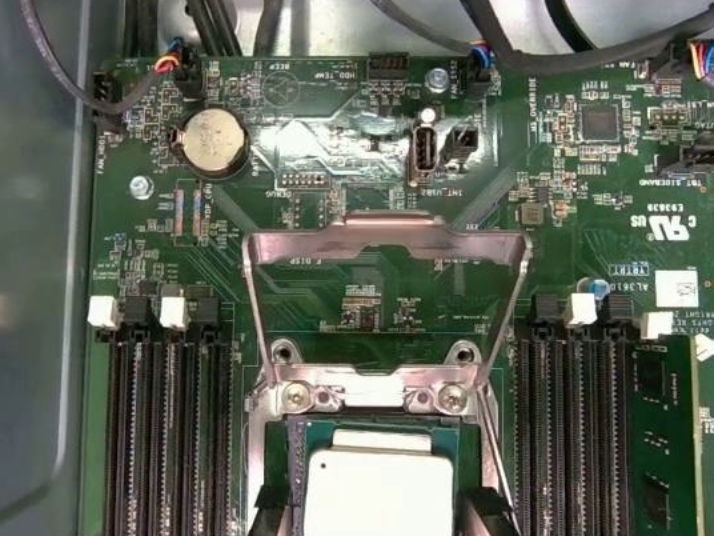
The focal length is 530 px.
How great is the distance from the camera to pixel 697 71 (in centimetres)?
15.6

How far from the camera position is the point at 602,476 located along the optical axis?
0.516 feet

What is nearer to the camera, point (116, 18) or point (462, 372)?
point (462, 372)

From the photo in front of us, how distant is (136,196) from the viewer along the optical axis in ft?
0.545

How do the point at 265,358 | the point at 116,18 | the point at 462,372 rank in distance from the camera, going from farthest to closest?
the point at 116,18, the point at 462,372, the point at 265,358

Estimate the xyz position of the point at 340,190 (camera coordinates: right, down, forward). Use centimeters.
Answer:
(-0.5, -2.5, 16.8)

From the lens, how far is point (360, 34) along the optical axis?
7.43 inches

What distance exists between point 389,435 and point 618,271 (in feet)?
0.287

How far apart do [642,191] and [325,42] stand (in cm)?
11.7

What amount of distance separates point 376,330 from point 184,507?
79 millimetres

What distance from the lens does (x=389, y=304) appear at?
16.5 cm

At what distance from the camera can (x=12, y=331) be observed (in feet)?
0.428

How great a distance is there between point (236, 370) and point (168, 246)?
1.76 inches

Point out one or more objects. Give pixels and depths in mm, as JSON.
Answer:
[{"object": "cpu cover", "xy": [386, 228], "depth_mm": 106}]

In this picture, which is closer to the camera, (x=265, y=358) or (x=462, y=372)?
(x=265, y=358)

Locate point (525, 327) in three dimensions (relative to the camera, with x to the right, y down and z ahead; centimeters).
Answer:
(5.1, 1.8, 16.1)

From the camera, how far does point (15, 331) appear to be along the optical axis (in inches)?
5.18

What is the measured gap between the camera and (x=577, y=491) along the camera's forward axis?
0.157 meters
